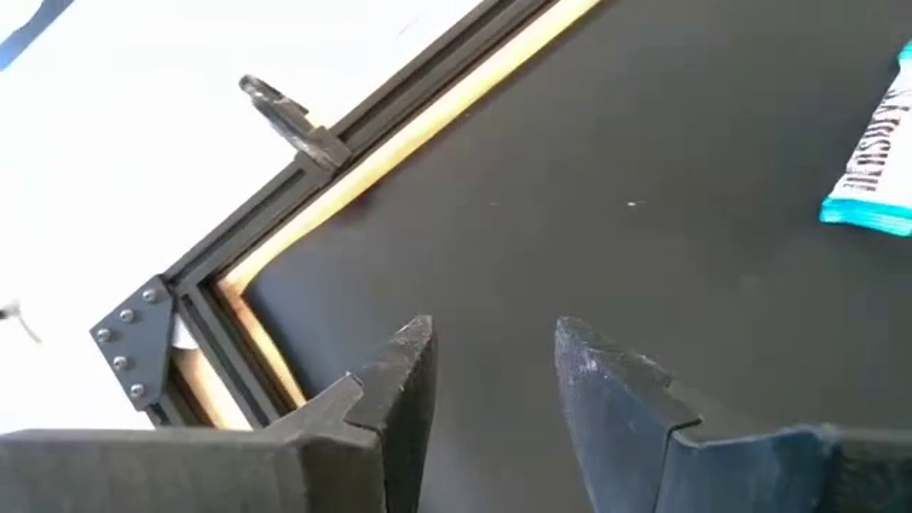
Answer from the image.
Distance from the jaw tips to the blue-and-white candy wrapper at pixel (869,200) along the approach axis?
around 11.4 cm
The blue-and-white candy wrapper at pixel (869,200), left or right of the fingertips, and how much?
18.1 cm right
